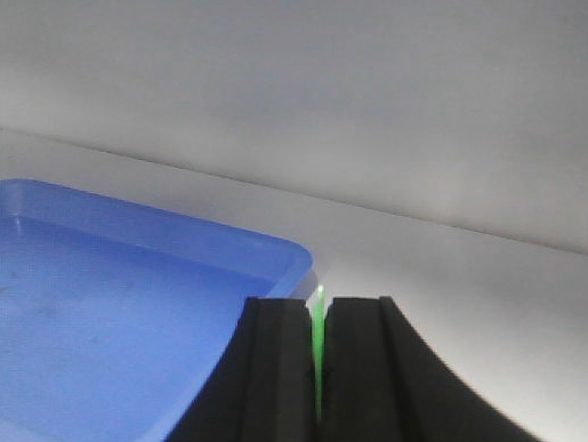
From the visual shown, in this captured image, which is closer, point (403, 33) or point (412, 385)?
point (412, 385)

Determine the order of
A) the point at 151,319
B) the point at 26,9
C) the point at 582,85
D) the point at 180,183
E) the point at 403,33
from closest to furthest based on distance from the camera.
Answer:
the point at 151,319 < the point at 582,85 < the point at 403,33 < the point at 180,183 < the point at 26,9

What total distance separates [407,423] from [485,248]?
0.510m

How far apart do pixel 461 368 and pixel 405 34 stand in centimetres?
33.2

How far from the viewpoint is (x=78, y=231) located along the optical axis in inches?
20.82

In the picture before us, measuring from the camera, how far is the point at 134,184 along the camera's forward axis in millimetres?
650

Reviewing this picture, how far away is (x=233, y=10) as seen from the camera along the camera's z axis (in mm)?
616

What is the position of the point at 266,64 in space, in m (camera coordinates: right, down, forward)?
(-0.031, -0.174, 0.624)

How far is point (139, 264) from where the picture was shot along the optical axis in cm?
48.0

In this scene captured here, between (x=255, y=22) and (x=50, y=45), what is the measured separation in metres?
0.289

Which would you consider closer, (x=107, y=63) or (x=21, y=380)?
(x=21, y=380)

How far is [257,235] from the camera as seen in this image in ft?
1.570

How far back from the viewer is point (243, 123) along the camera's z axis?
66.2 centimetres

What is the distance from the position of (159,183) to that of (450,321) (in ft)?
1.224

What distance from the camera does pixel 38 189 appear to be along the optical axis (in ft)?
1.784

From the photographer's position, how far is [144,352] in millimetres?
376

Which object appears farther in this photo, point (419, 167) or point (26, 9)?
point (26, 9)

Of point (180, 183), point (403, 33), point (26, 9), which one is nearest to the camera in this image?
point (403, 33)

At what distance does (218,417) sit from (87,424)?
273mm

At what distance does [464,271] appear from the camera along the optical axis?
513mm

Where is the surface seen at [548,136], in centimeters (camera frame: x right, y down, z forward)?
(24.5, -8.2, 53.6)

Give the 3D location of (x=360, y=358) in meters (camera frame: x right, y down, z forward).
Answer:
(0.011, 0.023, 0.095)
